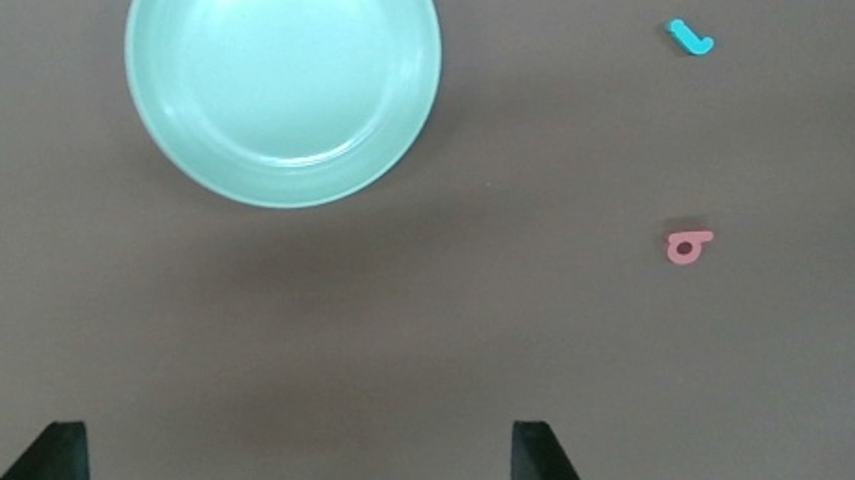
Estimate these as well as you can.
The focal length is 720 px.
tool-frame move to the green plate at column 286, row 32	3.0 centimeters to the left, 12.2 centimeters up, 31.7 centimeters forward.
